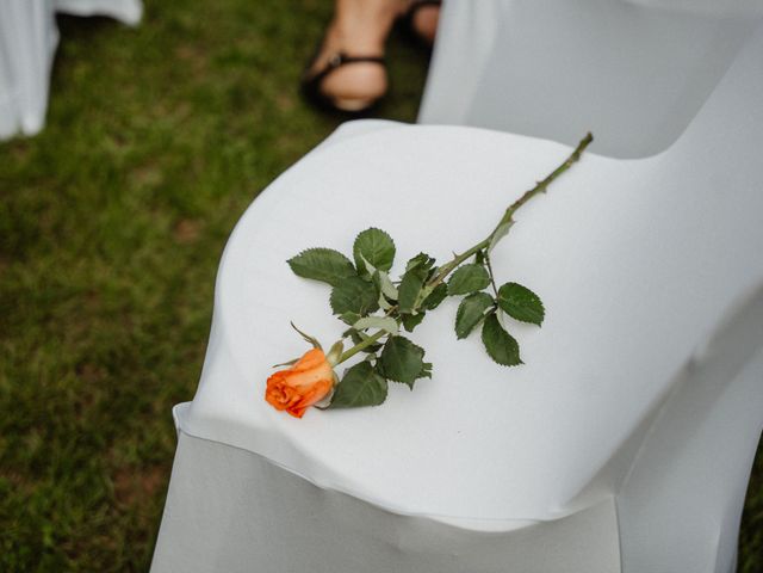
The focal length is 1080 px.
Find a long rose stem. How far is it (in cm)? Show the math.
Location: (484, 242)
Edge pixels: (336, 362), (591, 140)
Span in the image = √((591 − 336)² + (362 − 140)²) = 338 px
Actual span ≈ 25.2 cm
Distance from the camera = focal length × actual span ÷ span in the image = 1080 × 25.2 ÷ 338 = 80.5 cm
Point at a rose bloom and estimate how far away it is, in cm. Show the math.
Location: (301, 383)
Edge pixels: (271, 405), (328, 363)
Span in the image = √((328 − 271)² + (405 − 363)²) = 71 px
Actual span ≈ 4.7 cm
Distance from the camera = focal length × actual span ÷ span in the image = 1080 × 4.7 ÷ 71 = 71.5 cm
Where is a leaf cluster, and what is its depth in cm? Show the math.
Location: (409, 309)
Edge pixels: (290, 266), (543, 312)
Span in the image = √((543 − 290)² + (312 − 266)²) = 257 px
Actual span ≈ 18.7 cm
Distance from the camera = focal length × actual span ÷ span in the image = 1080 × 18.7 ÷ 257 = 78.6 cm
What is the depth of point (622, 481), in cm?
76.6
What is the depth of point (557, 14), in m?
1.027
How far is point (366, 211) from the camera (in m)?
0.877
